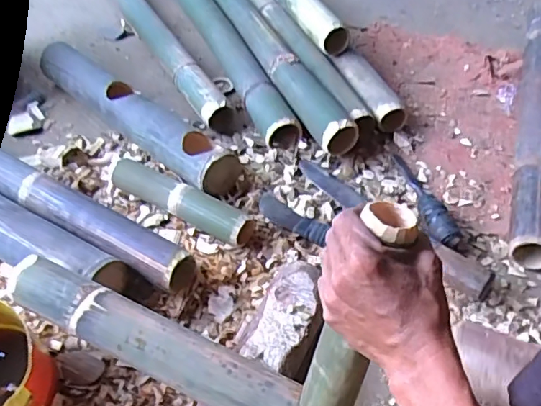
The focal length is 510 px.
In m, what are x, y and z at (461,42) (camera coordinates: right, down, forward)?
(0.363, -0.305, 0.979)

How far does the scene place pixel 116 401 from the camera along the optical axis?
0.54 m

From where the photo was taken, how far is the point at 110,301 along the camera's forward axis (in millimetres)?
513

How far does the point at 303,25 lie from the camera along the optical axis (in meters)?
0.93

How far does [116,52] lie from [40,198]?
0.46 m

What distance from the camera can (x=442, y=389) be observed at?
30.4cm

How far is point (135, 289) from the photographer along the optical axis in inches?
25.07

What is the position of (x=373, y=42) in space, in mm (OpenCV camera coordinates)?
(204, -317, 1018)

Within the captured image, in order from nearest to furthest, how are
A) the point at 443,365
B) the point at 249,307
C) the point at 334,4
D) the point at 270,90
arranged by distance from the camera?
the point at 443,365 → the point at 249,307 → the point at 270,90 → the point at 334,4

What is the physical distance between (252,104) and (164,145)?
0.563 ft

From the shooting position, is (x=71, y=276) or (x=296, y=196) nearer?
(x=71, y=276)

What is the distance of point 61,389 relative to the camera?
540 millimetres

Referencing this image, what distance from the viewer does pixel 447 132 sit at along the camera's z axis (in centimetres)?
82.8

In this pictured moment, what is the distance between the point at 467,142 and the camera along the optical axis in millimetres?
805

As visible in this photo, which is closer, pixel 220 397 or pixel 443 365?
pixel 443 365

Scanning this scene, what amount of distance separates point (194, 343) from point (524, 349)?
0.32m

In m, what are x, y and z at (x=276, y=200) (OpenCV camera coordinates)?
(0.009, -0.004, 0.718)

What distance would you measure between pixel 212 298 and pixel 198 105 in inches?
13.64

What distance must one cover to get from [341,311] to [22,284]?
1.120 feet

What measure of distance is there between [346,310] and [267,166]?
0.45 metres

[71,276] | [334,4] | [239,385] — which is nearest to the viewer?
[239,385]

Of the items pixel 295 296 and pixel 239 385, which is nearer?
pixel 239 385

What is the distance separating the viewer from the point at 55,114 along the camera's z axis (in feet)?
2.90
